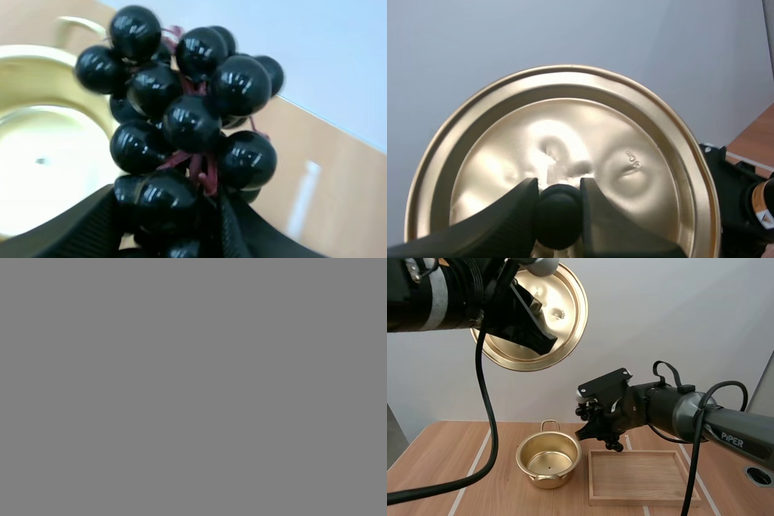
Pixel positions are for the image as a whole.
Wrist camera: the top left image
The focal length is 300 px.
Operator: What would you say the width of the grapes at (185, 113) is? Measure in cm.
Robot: about 2.0 cm
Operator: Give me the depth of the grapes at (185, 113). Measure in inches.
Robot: about 3.9 in
